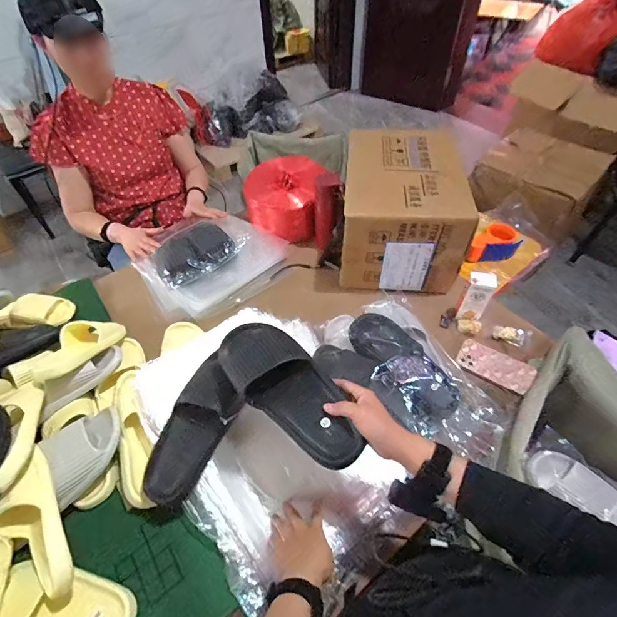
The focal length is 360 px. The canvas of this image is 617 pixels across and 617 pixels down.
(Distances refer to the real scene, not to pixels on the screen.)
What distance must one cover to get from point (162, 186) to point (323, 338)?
767 millimetres

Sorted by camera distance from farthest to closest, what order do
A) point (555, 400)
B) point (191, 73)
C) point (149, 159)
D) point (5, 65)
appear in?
point (191, 73)
point (5, 65)
point (149, 159)
point (555, 400)

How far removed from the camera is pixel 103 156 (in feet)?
3.48

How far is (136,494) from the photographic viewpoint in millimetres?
613

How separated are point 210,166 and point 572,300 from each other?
1.97 m

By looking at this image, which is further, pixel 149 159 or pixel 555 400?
pixel 149 159

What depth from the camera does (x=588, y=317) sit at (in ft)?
5.16

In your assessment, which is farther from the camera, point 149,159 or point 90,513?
point 149,159

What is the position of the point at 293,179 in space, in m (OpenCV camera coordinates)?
(-0.044, -0.386, 1.080)

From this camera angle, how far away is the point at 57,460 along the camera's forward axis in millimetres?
596

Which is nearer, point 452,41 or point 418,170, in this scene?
point 418,170

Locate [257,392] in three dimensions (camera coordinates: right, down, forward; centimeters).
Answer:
(-7.3, 12.0, 51.6)

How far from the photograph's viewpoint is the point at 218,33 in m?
1.93

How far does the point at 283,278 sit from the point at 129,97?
28.34 inches

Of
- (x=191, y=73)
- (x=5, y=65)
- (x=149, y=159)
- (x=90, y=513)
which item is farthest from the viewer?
(x=191, y=73)

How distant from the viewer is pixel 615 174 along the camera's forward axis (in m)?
1.42

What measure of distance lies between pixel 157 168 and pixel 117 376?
0.71 m

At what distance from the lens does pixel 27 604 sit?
550 millimetres

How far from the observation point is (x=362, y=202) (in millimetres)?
954

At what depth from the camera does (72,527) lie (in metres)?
0.60

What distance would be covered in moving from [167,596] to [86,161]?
1.09m

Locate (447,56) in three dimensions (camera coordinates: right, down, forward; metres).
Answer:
(0.849, -1.535, 2.203)

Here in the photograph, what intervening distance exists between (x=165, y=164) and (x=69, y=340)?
26.27 inches
